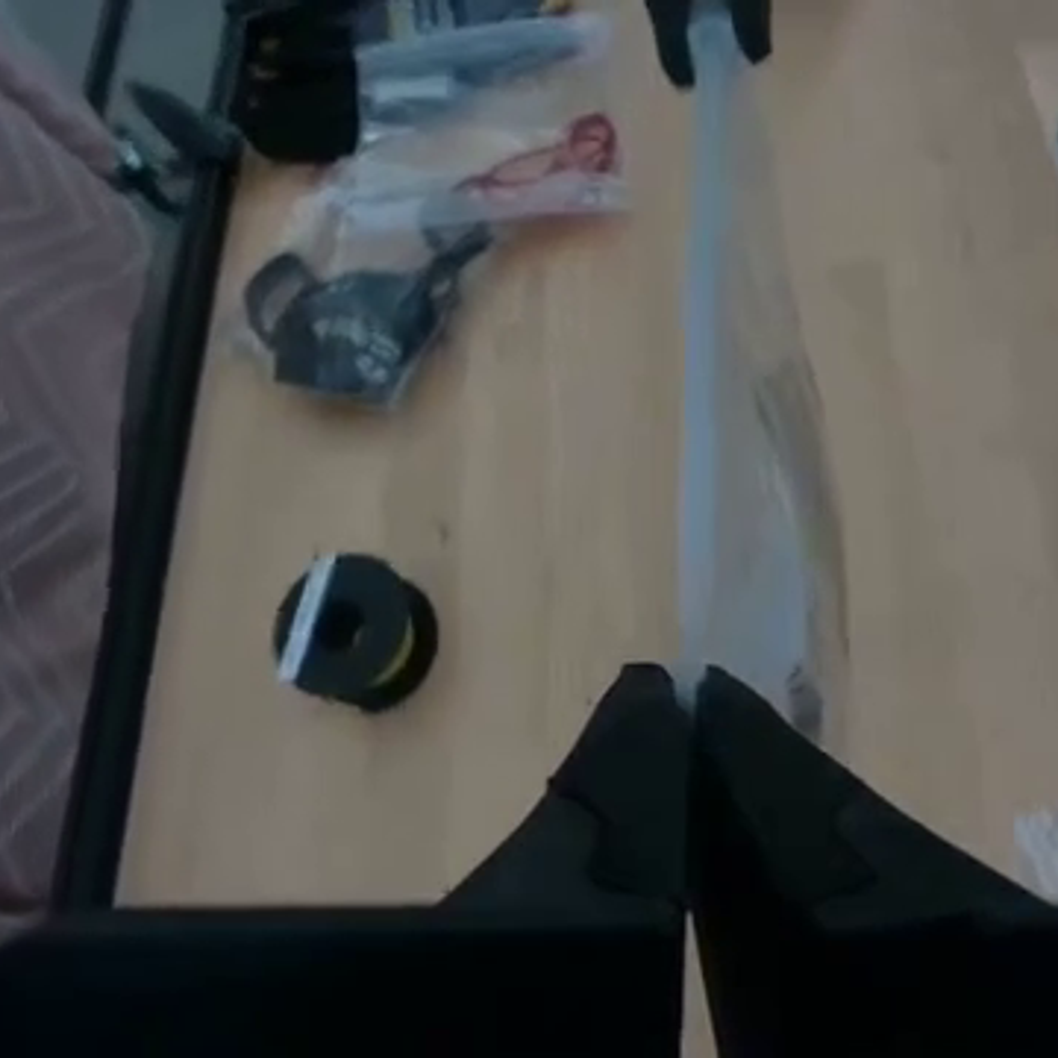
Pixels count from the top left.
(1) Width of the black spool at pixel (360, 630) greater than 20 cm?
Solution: no
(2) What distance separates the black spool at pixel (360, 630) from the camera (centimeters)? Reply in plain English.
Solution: Looking through the camera, the black spool at pixel (360, 630) is about 42.4 cm away.
